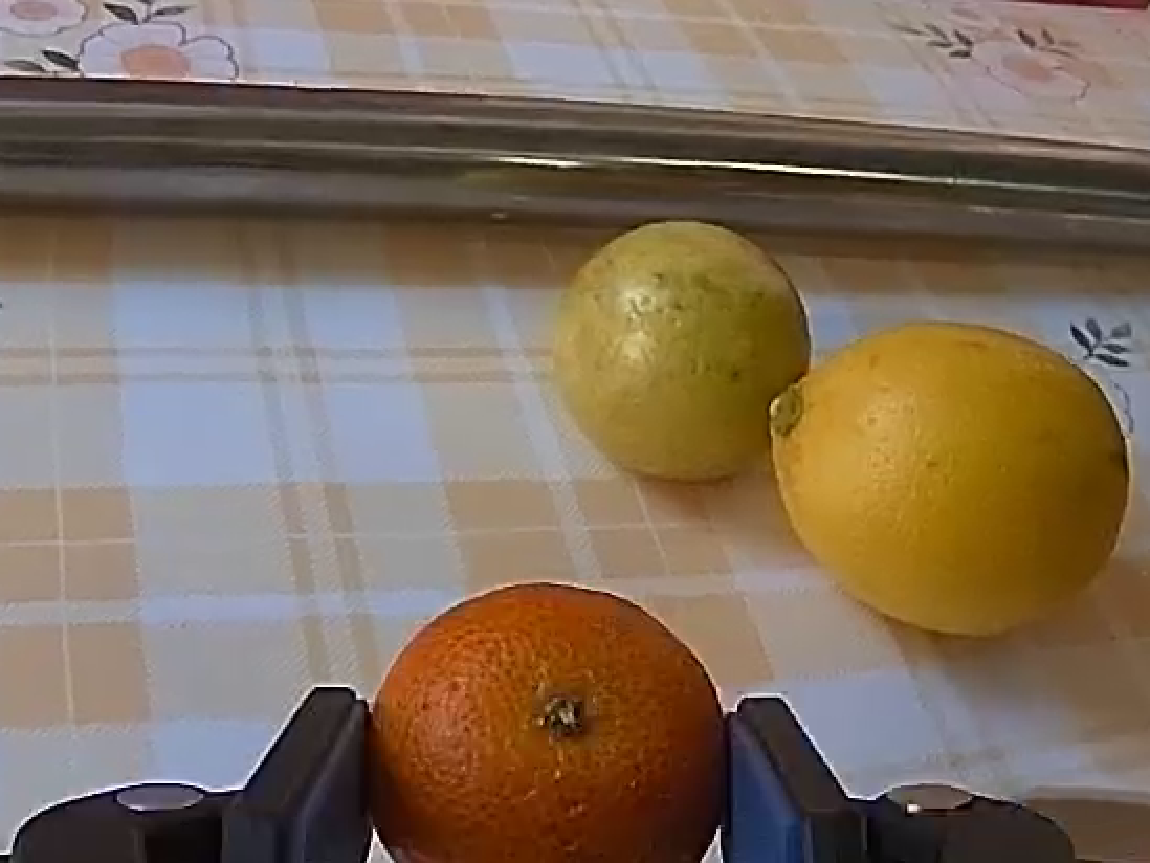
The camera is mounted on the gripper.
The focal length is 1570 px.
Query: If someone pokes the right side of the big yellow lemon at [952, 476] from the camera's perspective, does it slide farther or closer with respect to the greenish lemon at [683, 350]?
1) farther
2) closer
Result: 2
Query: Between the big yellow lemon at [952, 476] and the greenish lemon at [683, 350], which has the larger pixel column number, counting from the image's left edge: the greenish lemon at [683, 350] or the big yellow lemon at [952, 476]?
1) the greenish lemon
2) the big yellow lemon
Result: 2
